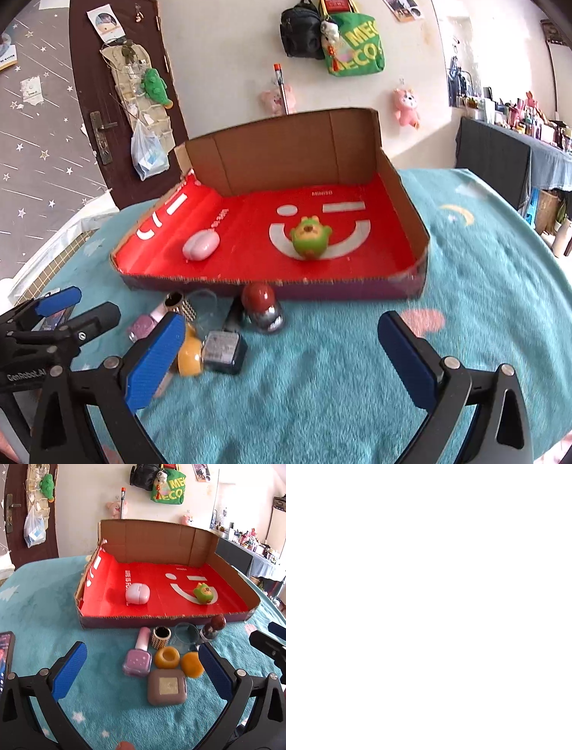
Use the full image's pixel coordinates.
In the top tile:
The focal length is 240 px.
Range to point (x=175, y=407)? No need to be exact. 5 inches
Range to the square case at (x=222, y=351)? No need to be exact. 6 inches
Range to point (x=279, y=208)? No need to be exact. 15 inches
Range to point (x=381, y=114)? No need to be exact. 48 inches
